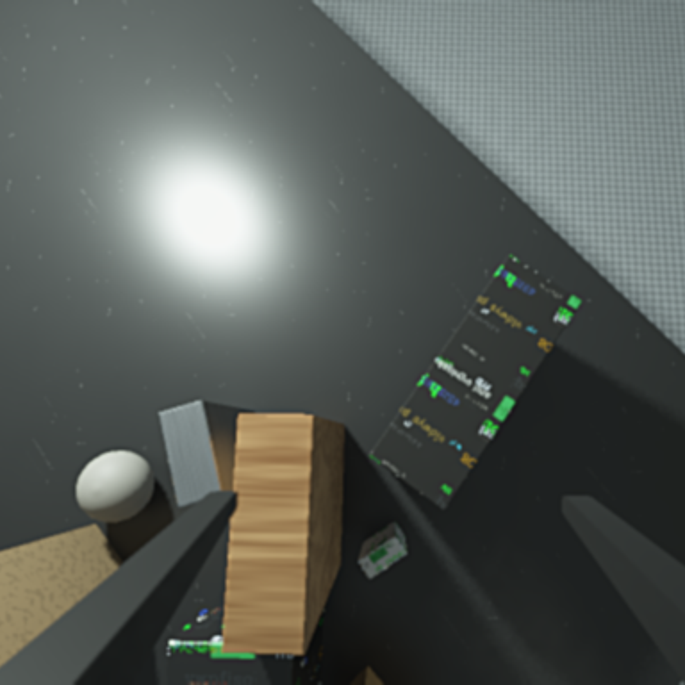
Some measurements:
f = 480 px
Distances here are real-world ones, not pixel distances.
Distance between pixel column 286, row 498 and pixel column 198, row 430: 0.094 metres
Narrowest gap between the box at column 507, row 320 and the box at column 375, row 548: 0.038 metres
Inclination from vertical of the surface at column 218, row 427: 0°
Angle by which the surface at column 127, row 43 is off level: 0°
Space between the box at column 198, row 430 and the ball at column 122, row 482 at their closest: 0.061 metres
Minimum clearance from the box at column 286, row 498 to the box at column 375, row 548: 0.020 metres
